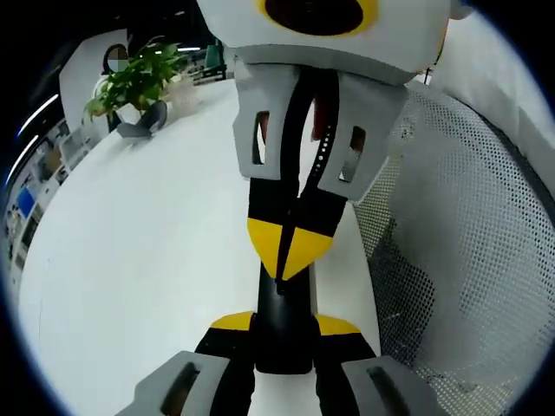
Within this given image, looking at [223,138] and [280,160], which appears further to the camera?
[223,138]

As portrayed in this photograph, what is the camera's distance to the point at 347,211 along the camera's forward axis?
0.192m

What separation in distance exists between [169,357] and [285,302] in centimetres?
11.4

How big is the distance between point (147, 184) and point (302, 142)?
264mm

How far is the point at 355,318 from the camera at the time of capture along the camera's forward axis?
4.91 inches

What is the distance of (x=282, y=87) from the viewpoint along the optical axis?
0.070 m

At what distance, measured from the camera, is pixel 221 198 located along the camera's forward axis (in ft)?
0.677

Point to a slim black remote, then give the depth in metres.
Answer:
(283,299), 0.130 metres

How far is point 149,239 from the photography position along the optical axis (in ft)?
0.551

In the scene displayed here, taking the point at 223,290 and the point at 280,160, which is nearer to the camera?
the point at 280,160

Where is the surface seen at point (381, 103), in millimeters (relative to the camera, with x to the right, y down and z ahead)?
(43, -54, 62)

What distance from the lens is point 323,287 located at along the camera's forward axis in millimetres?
143

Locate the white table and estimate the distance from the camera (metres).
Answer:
(147,259), 0.152 metres

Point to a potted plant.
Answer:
(139, 76)

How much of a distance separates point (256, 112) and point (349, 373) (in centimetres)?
12.5

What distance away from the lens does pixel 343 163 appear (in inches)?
3.34

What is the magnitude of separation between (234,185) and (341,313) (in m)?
0.185

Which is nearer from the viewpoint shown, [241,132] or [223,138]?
[241,132]

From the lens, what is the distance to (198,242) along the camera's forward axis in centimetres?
16.9

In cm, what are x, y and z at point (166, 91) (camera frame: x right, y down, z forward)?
(-35.2, -38.6, 34.3)
